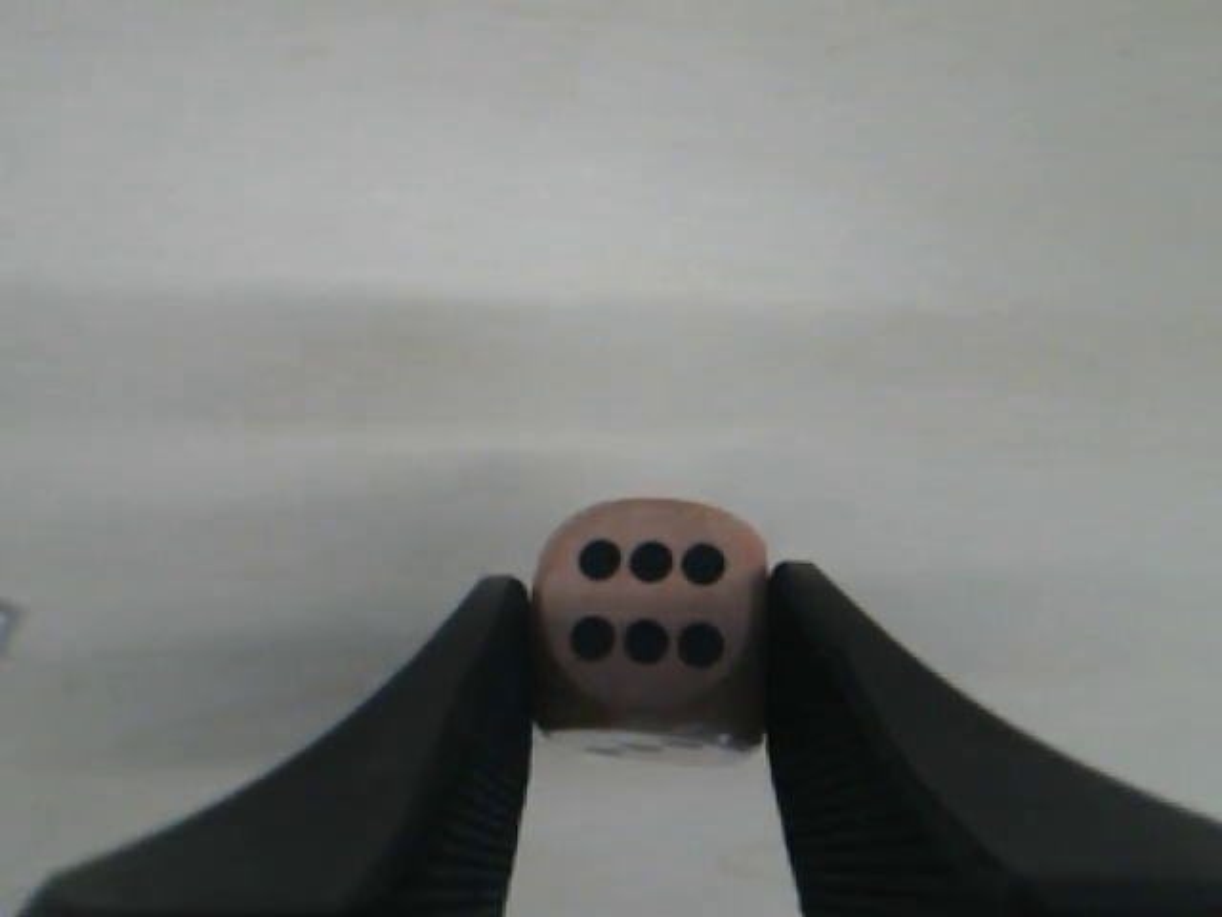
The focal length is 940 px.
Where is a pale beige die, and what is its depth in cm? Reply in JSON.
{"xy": [646, 640], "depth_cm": 11.1}
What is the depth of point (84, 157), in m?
0.176
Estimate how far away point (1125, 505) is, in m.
0.235
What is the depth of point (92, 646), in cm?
18.7
